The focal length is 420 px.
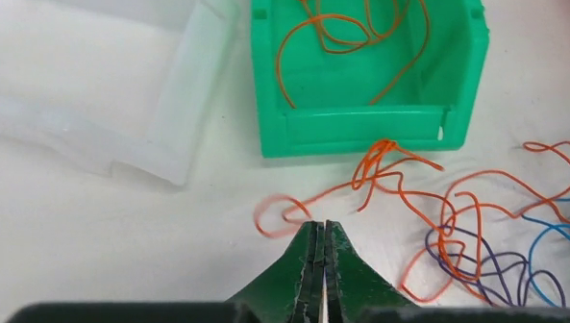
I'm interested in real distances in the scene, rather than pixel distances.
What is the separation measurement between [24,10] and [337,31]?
212 mm

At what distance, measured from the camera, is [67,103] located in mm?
282

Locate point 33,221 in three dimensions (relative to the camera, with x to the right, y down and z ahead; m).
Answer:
(-0.147, 0.036, 0.258)

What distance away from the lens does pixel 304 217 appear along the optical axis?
0.26 meters

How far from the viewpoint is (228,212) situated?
258mm

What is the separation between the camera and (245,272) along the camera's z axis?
0.809 ft

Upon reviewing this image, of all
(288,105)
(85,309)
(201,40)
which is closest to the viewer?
(85,309)

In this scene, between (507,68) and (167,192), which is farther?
(507,68)

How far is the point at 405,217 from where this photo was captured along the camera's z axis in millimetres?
255

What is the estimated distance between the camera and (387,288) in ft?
0.28

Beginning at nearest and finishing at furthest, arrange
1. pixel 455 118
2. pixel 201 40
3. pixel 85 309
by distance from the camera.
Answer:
pixel 85 309, pixel 455 118, pixel 201 40

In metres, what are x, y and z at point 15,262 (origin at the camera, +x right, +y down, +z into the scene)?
(-0.153, 0.058, 0.251)

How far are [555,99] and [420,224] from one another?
0.461 feet

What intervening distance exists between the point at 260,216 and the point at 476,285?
0.14 m

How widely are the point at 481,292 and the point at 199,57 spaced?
219 millimetres

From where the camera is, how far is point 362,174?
0.26m

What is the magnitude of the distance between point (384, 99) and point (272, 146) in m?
0.09

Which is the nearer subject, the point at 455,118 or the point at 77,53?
the point at 455,118

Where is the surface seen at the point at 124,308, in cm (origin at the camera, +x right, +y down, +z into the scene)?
(-1.3, 1.2, 3.5)

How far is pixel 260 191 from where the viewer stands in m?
0.26

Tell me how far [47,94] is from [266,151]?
0.15 m

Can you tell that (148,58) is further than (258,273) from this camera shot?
Yes

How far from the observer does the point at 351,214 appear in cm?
25.6
